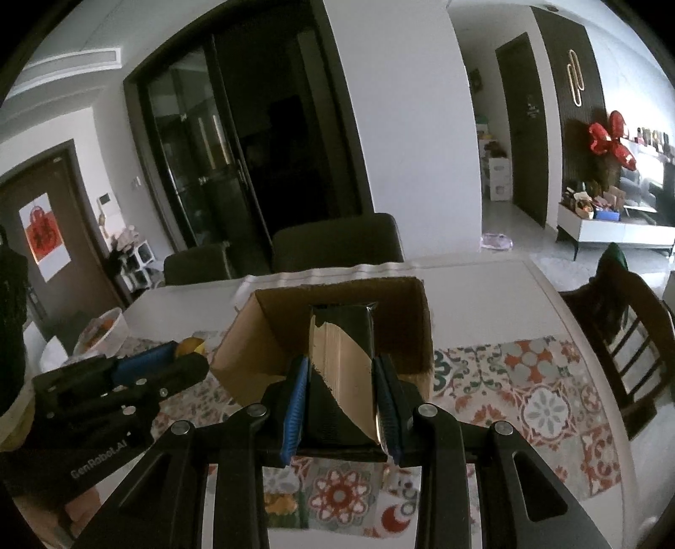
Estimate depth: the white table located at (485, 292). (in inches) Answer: approx. 18.7 inches
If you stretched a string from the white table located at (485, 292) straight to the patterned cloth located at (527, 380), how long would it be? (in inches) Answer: approx. 8.8 inches
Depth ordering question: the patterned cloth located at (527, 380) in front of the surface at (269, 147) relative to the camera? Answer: yes
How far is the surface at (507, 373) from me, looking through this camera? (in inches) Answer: approx. 12.5 inches
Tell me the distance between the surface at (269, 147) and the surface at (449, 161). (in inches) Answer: approx. 40.8 inches
